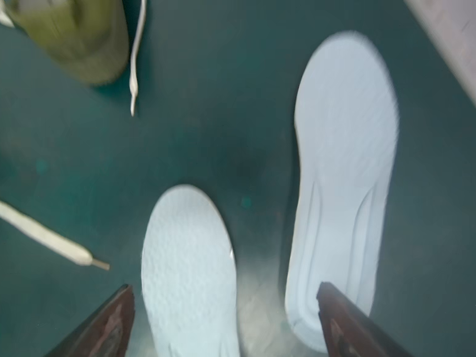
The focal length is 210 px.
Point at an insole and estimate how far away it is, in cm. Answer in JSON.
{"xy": [346, 114], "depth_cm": 18.3}
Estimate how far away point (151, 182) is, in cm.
20.5
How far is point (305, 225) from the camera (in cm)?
17.0
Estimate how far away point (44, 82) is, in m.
0.23
